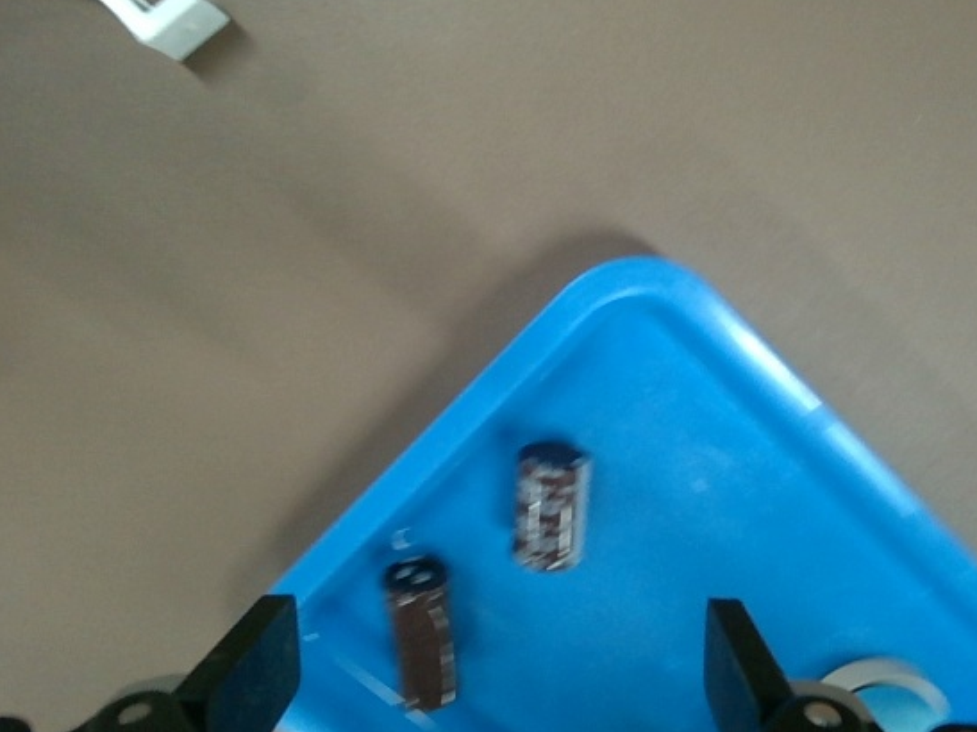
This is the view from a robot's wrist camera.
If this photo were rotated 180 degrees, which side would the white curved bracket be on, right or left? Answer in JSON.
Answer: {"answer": "right"}
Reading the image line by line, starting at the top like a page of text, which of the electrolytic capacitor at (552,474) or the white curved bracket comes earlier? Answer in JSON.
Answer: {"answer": "the white curved bracket"}
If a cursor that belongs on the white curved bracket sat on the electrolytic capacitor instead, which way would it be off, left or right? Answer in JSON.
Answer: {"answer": "right"}
